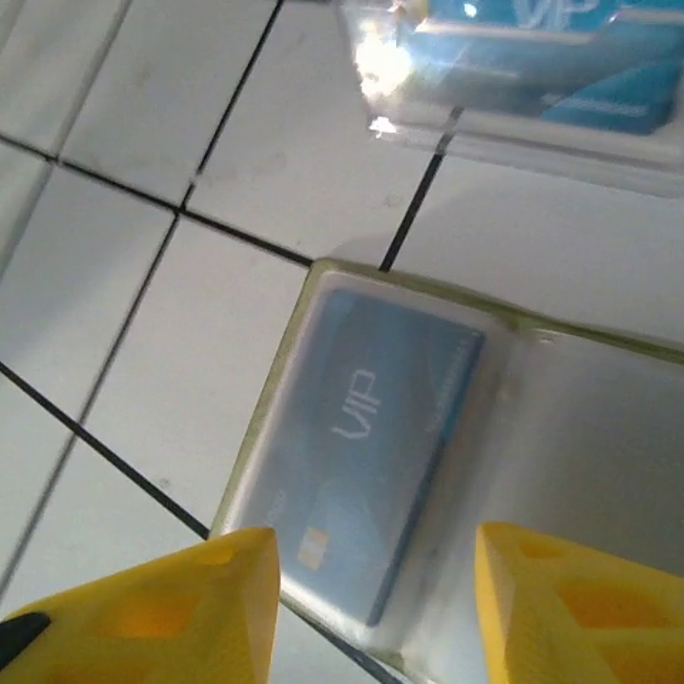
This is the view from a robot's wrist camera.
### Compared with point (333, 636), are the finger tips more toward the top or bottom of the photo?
top

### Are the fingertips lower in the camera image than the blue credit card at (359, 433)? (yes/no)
yes

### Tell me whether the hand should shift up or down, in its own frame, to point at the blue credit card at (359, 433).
down

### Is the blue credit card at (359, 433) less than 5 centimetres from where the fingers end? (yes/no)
no

